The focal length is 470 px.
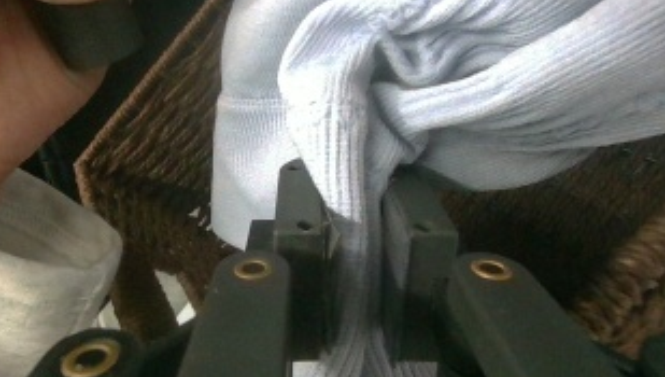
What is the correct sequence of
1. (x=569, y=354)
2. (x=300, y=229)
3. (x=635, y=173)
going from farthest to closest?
(x=635, y=173) > (x=300, y=229) > (x=569, y=354)

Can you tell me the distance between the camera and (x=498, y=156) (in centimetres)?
10.1

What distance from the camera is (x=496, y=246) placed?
0.746 ft

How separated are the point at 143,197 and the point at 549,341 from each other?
0.284 m

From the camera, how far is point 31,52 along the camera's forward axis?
0.406ft

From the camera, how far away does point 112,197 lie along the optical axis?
271 millimetres

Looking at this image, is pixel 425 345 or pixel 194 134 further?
pixel 194 134

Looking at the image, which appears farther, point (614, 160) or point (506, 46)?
point (614, 160)

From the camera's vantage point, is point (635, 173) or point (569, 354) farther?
point (635, 173)

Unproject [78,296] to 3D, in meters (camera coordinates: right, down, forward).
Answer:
(-0.085, 0.036, 0.151)

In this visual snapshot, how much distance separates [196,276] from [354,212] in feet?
0.645

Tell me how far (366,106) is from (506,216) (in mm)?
161

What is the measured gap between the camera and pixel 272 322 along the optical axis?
0.196ft

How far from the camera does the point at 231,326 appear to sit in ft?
0.193

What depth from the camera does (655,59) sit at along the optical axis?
82 millimetres

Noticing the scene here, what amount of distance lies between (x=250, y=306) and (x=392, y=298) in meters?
0.031

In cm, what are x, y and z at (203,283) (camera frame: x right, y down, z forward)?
(-7.3, 5.3, 25.9)

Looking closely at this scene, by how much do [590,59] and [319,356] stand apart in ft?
0.229

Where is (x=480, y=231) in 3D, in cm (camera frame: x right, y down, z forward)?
(7.1, 2.1, 23.4)

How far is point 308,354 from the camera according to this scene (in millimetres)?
83

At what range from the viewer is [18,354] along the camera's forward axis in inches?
5.64

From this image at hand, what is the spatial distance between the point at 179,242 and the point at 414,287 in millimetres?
234

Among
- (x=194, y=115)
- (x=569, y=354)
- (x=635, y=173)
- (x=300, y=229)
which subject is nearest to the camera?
(x=569, y=354)
